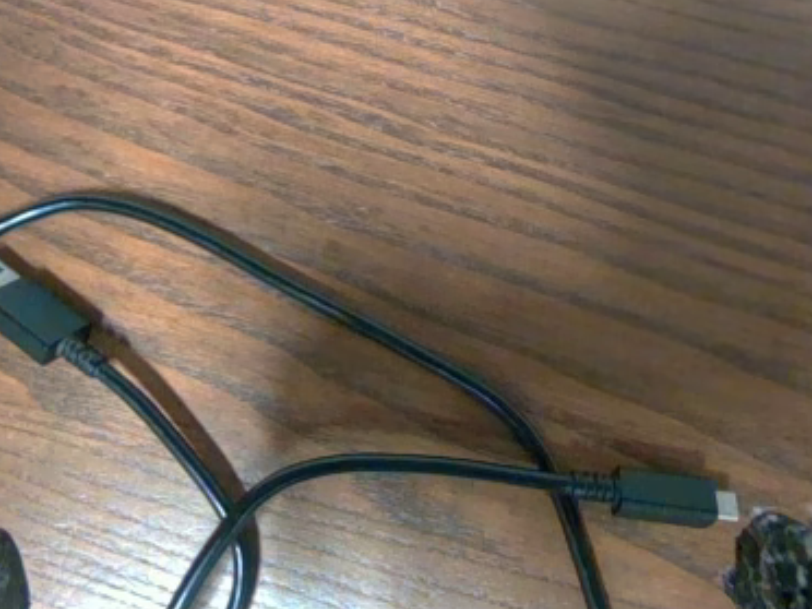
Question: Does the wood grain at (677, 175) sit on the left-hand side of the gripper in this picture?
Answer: Nope.

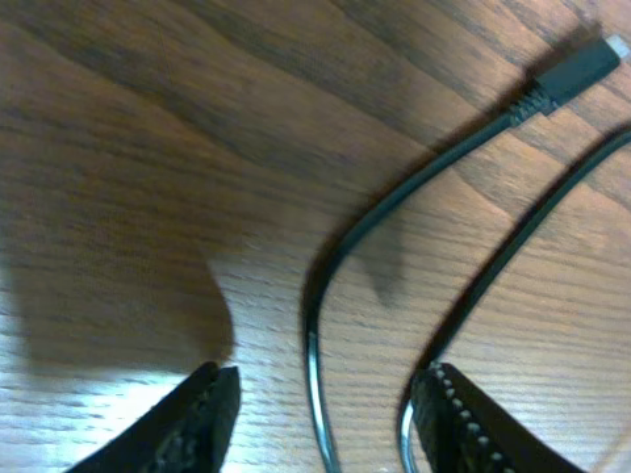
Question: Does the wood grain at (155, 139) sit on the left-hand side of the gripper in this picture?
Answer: Yep.

